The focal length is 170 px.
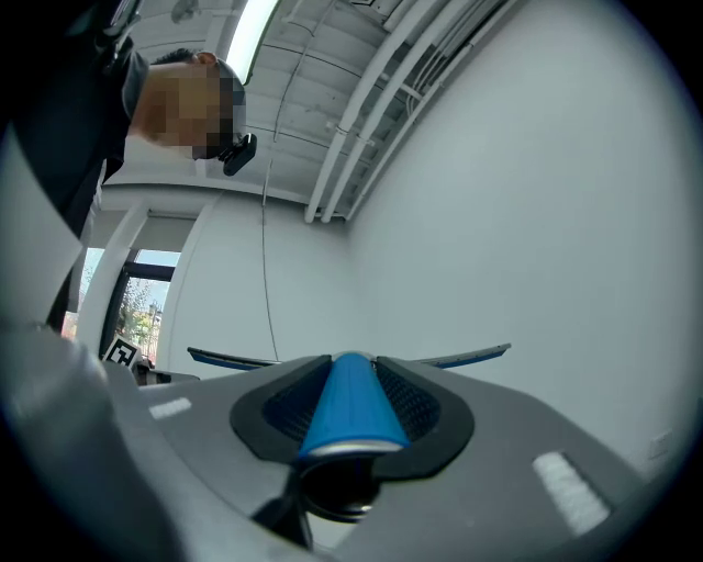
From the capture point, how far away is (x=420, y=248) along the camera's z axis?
1014 millimetres

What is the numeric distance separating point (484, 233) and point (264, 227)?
1.68 meters

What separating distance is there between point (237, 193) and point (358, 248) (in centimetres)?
145.5

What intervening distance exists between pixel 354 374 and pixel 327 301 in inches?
50.46

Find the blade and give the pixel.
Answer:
(467,357)

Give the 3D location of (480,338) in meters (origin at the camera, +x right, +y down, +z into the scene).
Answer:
(0.579, 0.289, 0.634)

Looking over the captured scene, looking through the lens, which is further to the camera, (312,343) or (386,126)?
(386,126)

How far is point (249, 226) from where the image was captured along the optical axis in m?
1.35

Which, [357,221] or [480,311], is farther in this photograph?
[357,221]

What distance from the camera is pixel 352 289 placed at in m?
1.53

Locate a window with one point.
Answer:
[141,302]

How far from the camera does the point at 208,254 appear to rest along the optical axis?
40.68 inches

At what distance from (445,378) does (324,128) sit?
1848 millimetres

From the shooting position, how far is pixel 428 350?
0.86 metres

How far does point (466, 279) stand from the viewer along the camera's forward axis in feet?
2.42

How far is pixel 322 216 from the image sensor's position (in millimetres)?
1688

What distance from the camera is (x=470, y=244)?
28.79 inches

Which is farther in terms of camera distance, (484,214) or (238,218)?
(238,218)

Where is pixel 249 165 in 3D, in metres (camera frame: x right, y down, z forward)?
(-1.058, -1.119, 1.317)
